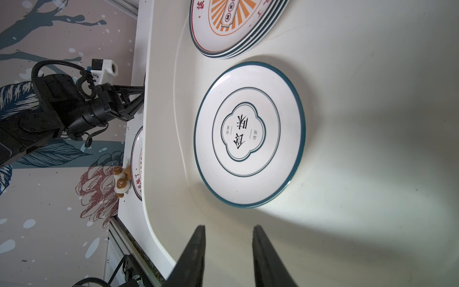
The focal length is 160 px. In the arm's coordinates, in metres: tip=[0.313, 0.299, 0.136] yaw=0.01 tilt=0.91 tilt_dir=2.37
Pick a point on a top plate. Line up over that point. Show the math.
Top plate: pixel (223, 21)
Spot straight below the gripper: (296, 199)
Error right in the image ≈ -0.083 m
Error up in the image ≈ 0.234 m
Image right, in the arm's axes = (cos(yaw), sin(yaw)) = (cos(0.01), sin(0.01)) = (1.000, 0.010)
Image up, in the arm's axes = (-sin(yaw), cos(yaw)) = (-0.010, 1.000)
Move = error right · image right + error up · image up = -0.083 · (1.000, 0.010) + 0.234 · (-0.010, 1.000) = (-0.085, 0.233) m
New position = tip + move = (0.313, 0.299) + (-0.085, 0.233) = (0.228, 0.532) m
Length of the move = √((-0.085)² + 0.233²) = 0.248 m
Lined up already (within 0.02 m)? 0.248 ≥ 0.02, so no
